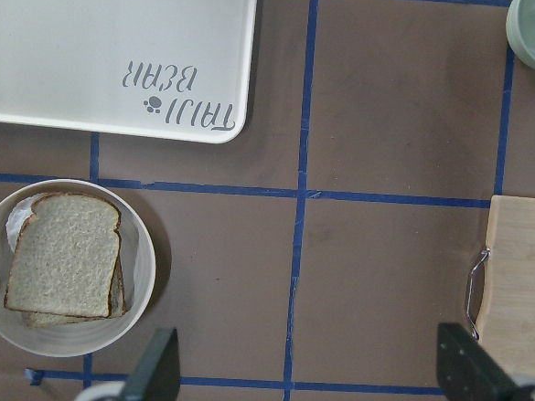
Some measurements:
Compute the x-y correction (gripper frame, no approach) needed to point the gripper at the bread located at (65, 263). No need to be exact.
left by 24 cm, down by 7 cm
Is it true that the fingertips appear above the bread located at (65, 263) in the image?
no
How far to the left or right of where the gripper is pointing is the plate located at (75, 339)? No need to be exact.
left by 25 cm
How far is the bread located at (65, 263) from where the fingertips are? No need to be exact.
39 cm
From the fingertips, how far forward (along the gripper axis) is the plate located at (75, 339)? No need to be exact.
32 cm
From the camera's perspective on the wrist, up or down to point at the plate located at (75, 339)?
down
